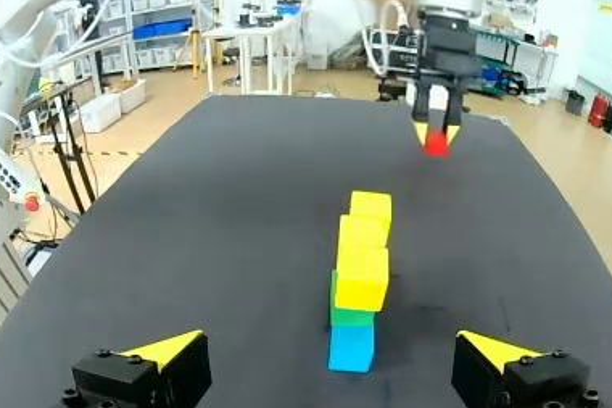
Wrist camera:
Is the width of the yellow cube located at x=363, y=268 under 4.3 centimeters?
Yes.
In camera terms, the target is the small solid green cube located at x=339, y=316: what left/right, up/down and forward/back move should the yellow cube located at x=363, y=268 make to get there? Use cm.
1.5 centimeters to the left, 3.9 centimeters down, 2.8 centimeters forward.
